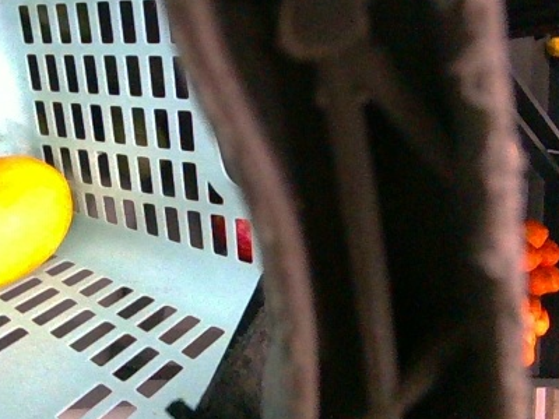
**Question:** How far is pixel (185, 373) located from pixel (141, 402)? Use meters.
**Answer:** 0.022 m.

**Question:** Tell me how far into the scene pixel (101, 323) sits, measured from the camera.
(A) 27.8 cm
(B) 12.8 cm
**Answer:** A

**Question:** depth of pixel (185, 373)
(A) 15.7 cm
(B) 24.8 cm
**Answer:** B

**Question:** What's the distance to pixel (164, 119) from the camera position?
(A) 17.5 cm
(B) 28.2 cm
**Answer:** B

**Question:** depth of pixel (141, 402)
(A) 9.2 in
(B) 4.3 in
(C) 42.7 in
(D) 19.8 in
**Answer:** A

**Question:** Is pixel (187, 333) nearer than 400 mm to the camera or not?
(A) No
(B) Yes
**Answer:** B

